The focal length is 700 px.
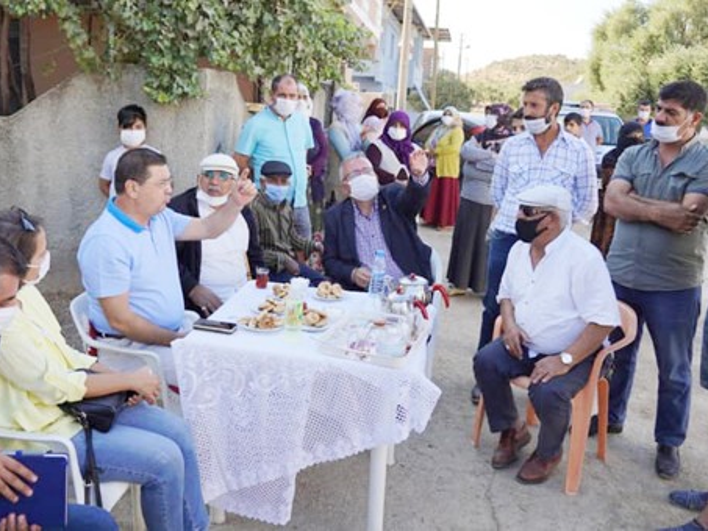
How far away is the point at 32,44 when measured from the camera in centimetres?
791

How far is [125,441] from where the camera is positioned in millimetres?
2406

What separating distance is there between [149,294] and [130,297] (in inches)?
3.4

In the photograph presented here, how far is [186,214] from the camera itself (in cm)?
414

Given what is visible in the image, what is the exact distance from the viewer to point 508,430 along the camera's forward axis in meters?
3.71

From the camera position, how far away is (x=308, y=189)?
22.8ft

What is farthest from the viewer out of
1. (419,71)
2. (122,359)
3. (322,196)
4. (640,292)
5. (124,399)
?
(419,71)

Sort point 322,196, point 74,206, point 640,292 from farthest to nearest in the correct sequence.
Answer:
point 322,196, point 74,206, point 640,292

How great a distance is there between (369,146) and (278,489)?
5.22m

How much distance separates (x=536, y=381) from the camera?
3453mm

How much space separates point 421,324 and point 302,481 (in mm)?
989

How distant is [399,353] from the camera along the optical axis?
2742 mm

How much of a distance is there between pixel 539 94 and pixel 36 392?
3198mm

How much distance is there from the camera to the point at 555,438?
11.5 ft

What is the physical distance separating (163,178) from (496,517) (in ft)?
7.14

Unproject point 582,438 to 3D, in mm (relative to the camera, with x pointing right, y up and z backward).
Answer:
(1107, -841, -3469)

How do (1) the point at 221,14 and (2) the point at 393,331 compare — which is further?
(1) the point at 221,14

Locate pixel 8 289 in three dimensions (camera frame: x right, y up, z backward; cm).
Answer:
(-89, -6, -174)

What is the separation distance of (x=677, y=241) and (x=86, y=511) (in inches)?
119

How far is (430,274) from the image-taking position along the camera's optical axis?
4.33 meters

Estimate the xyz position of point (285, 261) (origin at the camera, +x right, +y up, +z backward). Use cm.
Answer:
(-45, 3, -454)

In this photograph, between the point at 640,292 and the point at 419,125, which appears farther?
the point at 419,125

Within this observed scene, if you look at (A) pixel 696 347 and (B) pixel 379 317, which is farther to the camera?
(A) pixel 696 347
